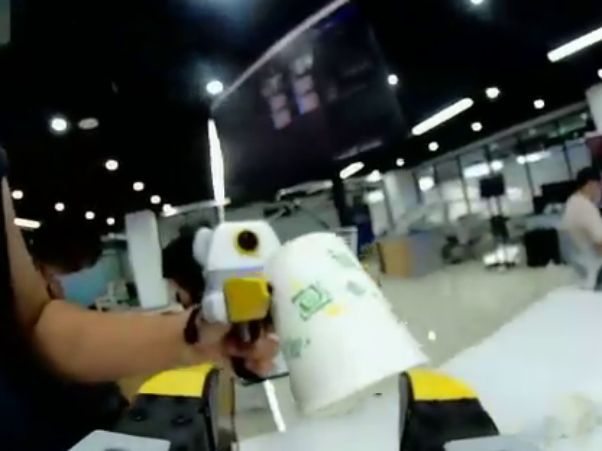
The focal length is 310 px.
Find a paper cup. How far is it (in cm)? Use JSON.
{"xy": [345, 343], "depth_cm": 12.4}
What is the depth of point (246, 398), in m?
2.004
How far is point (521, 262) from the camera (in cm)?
406.3
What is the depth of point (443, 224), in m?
5.595
